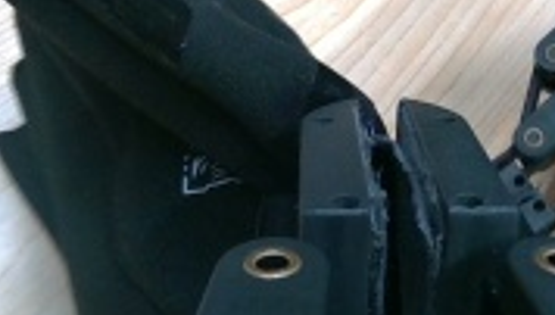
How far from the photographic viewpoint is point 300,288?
0.072 m

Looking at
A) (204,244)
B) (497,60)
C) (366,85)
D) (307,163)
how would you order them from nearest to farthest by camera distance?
(307,163) < (204,244) < (366,85) < (497,60)

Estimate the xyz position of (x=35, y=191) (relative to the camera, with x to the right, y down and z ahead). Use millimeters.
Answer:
(-60, 9, 175)

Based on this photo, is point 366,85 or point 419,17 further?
point 419,17

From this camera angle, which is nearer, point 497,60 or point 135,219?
point 135,219

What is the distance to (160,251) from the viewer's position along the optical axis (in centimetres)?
15.4

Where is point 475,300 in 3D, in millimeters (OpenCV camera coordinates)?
(25, 18, 82)

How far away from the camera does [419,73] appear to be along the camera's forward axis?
0.239 m

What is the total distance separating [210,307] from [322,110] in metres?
0.052

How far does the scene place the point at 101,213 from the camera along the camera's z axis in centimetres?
16.5

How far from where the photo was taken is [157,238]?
0.155 meters

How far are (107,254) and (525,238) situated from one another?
10.9cm

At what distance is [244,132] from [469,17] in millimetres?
174

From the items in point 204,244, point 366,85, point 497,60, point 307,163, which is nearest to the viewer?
point 307,163

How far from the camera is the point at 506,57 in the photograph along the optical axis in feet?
0.843

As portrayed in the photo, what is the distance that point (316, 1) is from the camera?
0.244m

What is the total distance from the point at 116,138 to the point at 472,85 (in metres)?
0.137

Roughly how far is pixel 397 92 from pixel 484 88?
0.037 meters

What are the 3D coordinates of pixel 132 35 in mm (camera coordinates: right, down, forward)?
(-23, -19, 110)

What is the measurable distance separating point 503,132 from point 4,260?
16.3 centimetres

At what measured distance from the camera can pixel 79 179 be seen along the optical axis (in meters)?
0.167

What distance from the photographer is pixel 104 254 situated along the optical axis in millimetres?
161
